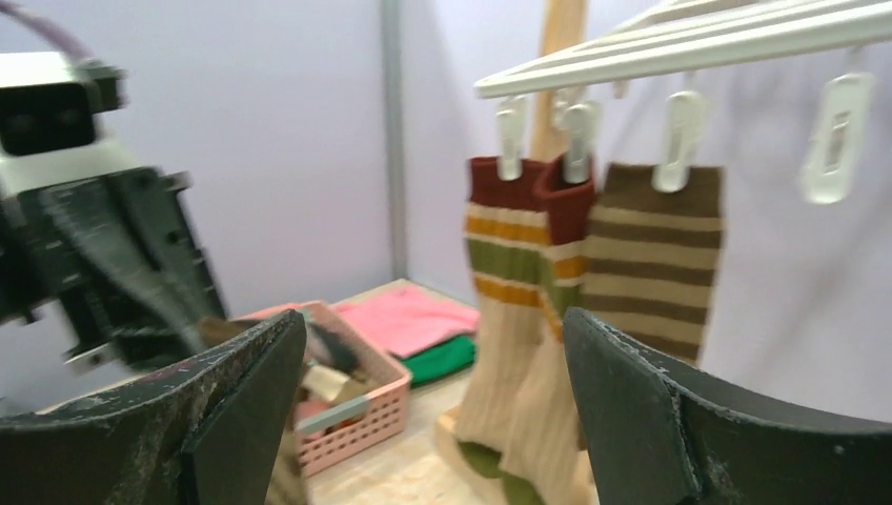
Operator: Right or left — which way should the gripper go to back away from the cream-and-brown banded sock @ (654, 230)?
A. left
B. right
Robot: A
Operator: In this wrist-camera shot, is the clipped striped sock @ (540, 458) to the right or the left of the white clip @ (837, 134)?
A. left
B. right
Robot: A
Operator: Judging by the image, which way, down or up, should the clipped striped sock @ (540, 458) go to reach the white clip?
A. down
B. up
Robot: B
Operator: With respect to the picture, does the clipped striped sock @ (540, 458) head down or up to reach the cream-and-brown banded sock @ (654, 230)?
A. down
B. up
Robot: B
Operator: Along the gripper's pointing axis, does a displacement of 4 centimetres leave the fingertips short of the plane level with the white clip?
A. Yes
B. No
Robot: A
